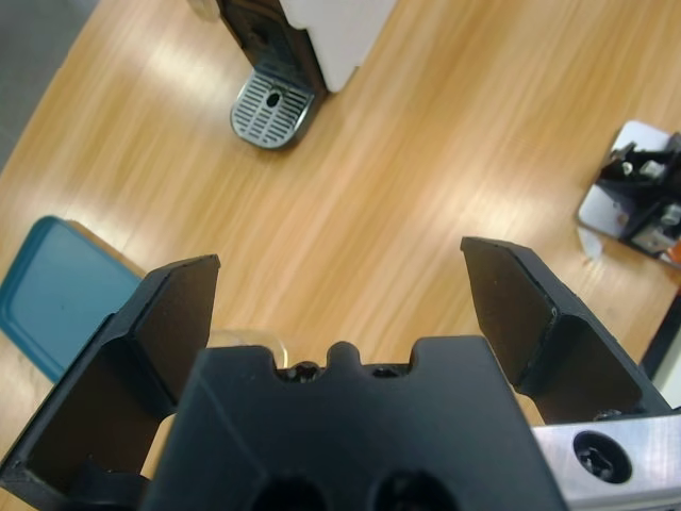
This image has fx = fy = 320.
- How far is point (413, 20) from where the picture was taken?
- It's roughly 0.346 metres from the lens.
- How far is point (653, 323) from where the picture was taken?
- It's roughly 0.277 metres from the lens.
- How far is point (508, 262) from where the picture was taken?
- It's roughly 0.094 metres from the lens.
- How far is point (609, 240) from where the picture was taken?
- It's roughly 0.290 metres from the lens.
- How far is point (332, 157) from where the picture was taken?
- It's roughly 0.348 metres from the lens.
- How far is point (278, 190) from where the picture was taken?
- It's roughly 0.356 metres from the lens.
